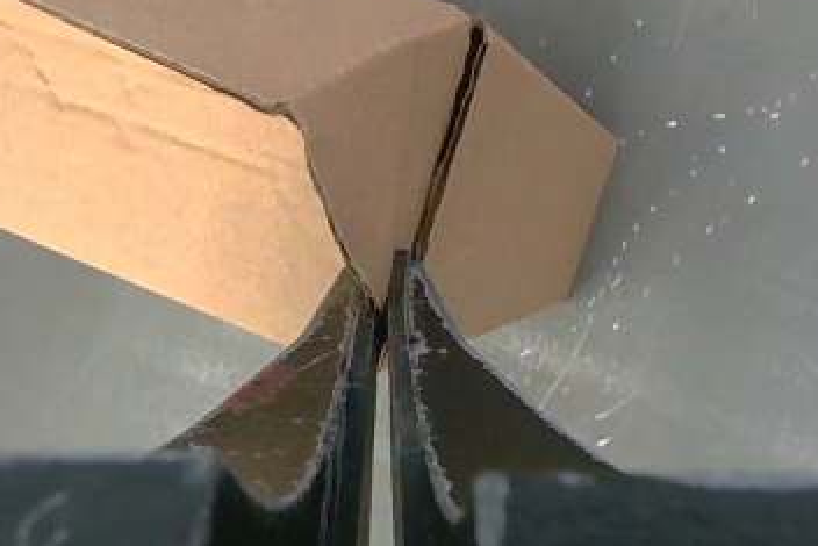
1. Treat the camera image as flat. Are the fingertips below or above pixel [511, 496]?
above
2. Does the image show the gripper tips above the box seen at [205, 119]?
no
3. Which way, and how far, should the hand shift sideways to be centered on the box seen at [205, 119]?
left: 3.2 cm
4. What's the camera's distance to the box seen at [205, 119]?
16.2 cm
